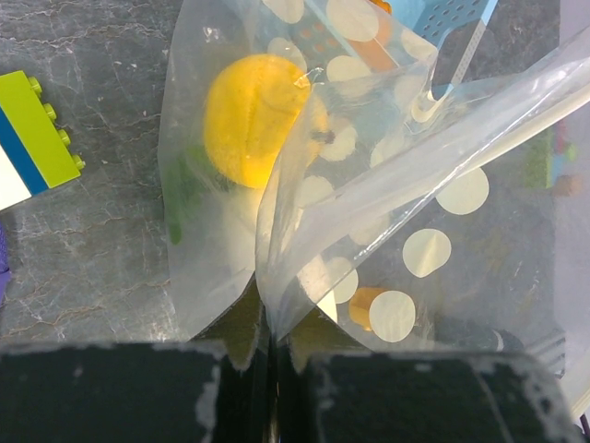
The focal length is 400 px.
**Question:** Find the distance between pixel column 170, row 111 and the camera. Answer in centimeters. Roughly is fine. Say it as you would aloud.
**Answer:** twenty-nine centimetres

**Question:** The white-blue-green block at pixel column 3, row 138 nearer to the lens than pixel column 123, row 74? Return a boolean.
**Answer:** true

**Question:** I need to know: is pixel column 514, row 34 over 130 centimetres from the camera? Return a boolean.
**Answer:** false

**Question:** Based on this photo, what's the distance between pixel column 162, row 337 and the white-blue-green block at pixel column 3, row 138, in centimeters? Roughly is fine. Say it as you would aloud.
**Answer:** seventeen centimetres

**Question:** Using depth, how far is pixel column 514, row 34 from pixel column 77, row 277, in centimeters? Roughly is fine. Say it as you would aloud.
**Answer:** sixty-two centimetres

